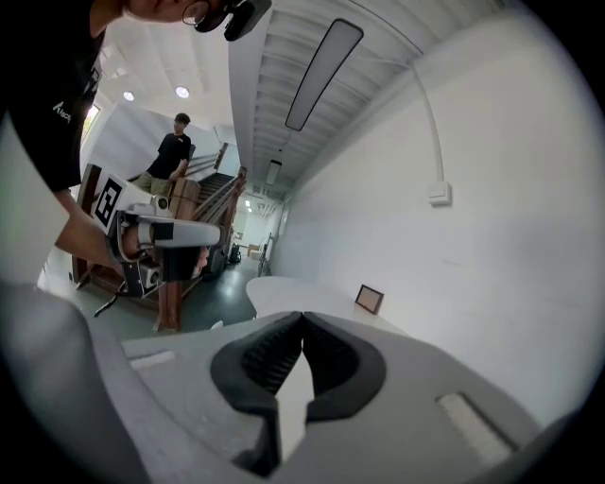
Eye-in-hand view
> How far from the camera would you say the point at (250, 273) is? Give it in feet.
The distance between the lens and the point at (250, 273) is 11.5 feet.
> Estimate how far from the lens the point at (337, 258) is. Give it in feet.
From the viewpoint of this photo, the point at (337, 258) is 3.8 feet away.
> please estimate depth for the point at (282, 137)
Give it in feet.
The distance from the camera to the point at (282, 137) is 7.2 feet.
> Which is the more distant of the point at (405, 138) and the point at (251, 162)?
When the point at (405, 138) and the point at (251, 162) are compared by camera distance, the farther is the point at (251, 162).
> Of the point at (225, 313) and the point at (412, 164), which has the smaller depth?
Looking at the point at (225, 313) and the point at (412, 164), what sits nearer the lens is the point at (412, 164).
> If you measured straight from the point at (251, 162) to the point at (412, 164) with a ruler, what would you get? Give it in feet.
As the crow flies, the point at (251, 162) to the point at (412, 164) is 10.7 feet.
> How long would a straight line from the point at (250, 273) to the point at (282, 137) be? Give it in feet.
The Euclidean distance from the point at (250, 273) to the point at (282, 137) measures 10.3 feet.
